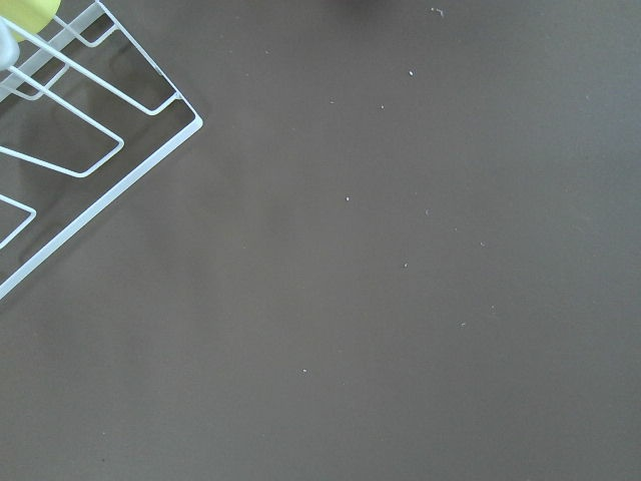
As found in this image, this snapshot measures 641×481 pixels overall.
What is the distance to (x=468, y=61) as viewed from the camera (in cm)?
35.8

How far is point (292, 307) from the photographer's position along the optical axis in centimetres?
34.7

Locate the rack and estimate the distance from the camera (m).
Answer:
[90, 171], 0.360 m

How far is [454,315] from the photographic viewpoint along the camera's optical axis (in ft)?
1.12

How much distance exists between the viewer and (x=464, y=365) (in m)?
0.34

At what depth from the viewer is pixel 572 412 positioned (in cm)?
33.1

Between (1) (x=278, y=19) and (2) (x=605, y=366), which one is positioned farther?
(1) (x=278, y=19)

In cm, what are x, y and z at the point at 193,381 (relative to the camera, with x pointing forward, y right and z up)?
(34.5, -9.4, -10.2)

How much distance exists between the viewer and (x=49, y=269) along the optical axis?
0.36m

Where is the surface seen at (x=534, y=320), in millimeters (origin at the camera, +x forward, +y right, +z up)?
(338, 155, -56)

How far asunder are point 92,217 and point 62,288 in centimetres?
5.8

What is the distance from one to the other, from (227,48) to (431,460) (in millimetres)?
346

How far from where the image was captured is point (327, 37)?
365mm

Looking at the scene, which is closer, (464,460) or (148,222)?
(464,460)

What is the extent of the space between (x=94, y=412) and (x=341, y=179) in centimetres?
25.3

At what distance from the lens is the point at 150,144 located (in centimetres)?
36.2

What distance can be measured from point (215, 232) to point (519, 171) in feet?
0.76
